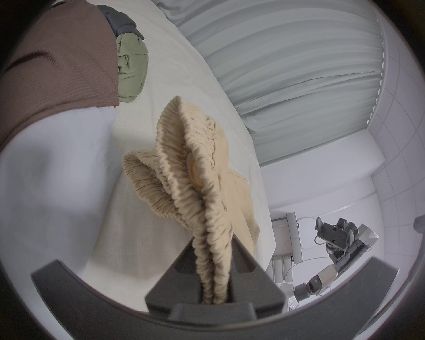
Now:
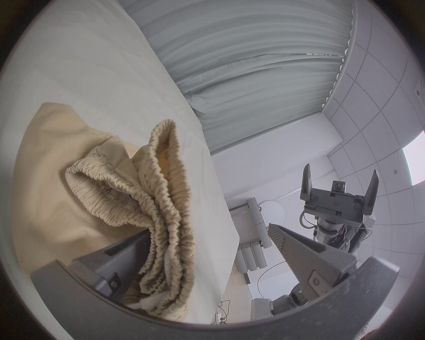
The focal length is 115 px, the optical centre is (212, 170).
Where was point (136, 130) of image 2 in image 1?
[236, 166]
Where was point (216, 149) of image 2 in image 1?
[264, 162]
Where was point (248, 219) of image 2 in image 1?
[284, 233]
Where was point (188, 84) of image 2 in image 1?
[245, 107]
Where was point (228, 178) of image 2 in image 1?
[272, 191]
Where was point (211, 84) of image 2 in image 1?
[264, 107]
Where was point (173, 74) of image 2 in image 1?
[231, 98]
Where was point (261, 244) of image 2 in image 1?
[292, 259]
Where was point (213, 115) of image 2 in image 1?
[264, 133]
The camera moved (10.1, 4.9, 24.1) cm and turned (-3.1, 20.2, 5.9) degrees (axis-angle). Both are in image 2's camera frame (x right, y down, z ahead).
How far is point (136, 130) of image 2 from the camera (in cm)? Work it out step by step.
Match in image 1: (236, 166)
Lens distortion: too large to triangulate
Depth by eye ≈ 22.5 cm
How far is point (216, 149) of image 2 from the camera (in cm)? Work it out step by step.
Match in image 1: (264, 162)
Lens distortion: small
Corrected for the turn = (264, 162) rotated by (3.1, -20.2, -5.9) degrees = (219, 154)
Parallax in y = 154 - 149 = 5 px, too small to triangulate
Depth by eye ≈ 206.6 cm
